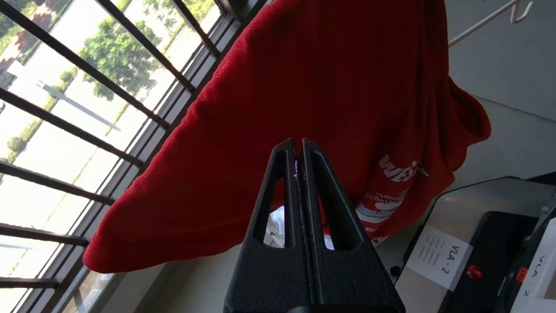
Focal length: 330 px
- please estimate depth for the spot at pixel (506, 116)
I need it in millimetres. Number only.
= 983
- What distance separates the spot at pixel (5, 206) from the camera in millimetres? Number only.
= 685
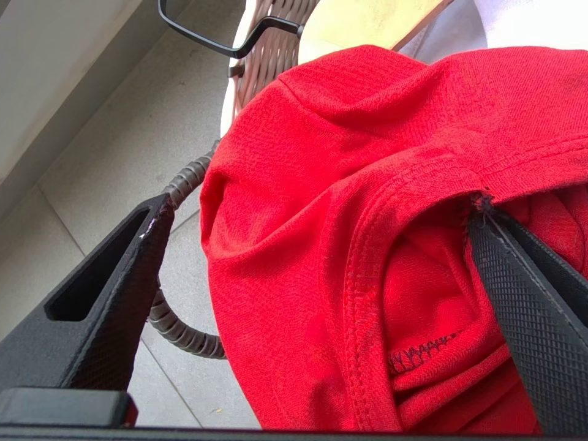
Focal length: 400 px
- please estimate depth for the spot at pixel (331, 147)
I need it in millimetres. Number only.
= 137
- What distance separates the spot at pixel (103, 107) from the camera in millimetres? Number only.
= 656
